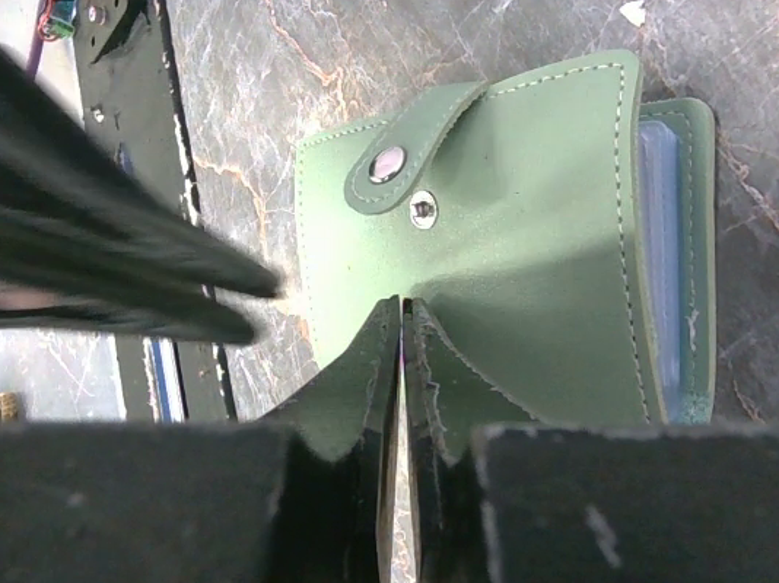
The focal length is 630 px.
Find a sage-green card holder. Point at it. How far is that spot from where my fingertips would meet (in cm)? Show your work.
Where the fingertips would meet: pixel (401, 310), depth ~ 15.0 cm
Sage-green card holder: pixel (469, 209), depth ~ 13.3 cm
Ahead = object depth - fingertip depth = 13.3 - 15.0 = -1.7 cm
Right of the fingertips ~ 1.4 cm
Down from the fingertips ~ -2.3 cm
Total distance = sqrt(ahead**2 + right**2 + down**2) = sqrt((-1.7)**2 + 1.4**2 + (-2.3)**2) = 3.2 cm
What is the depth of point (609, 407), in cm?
11.5
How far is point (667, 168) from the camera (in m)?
0.126
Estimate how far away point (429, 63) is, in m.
0.178
